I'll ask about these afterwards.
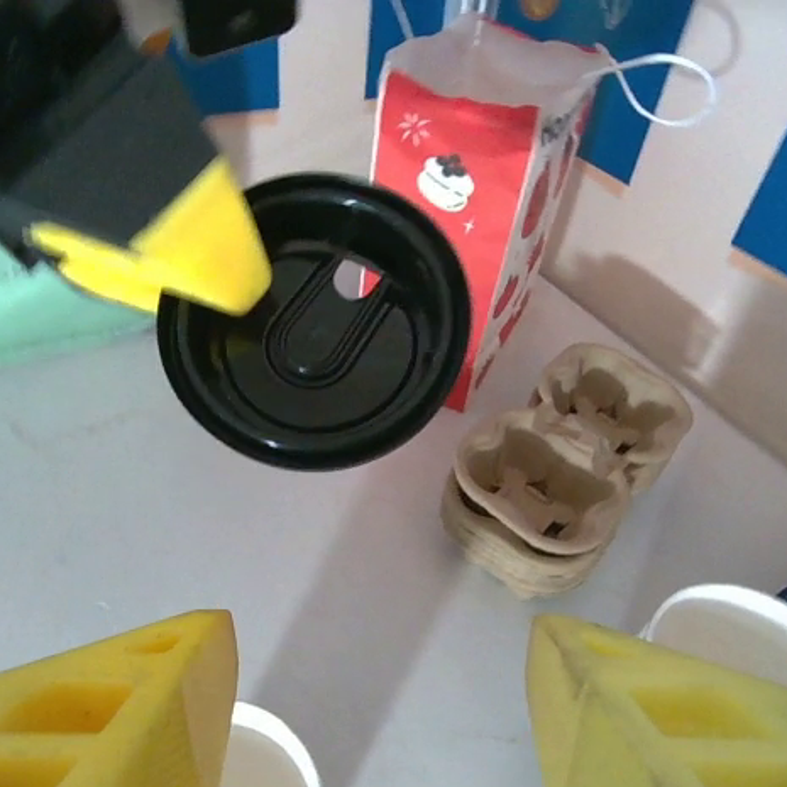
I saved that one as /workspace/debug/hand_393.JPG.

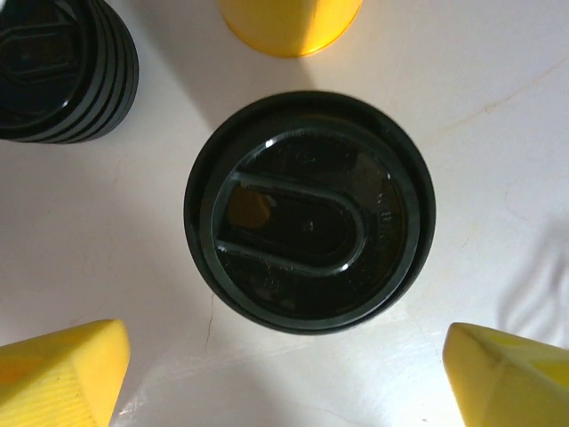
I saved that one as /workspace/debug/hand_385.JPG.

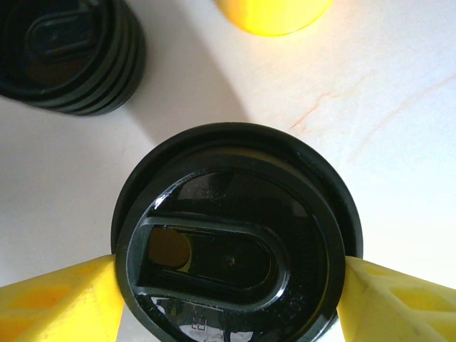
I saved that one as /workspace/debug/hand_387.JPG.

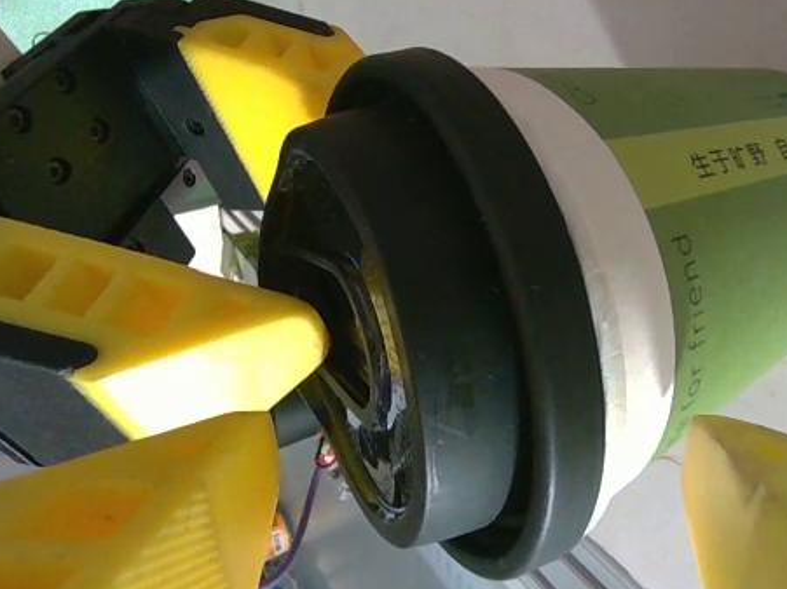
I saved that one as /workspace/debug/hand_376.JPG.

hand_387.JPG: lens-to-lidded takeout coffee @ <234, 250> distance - 9 cm
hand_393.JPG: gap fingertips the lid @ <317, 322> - 13 cm
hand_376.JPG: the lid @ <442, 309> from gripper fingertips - 2 cm
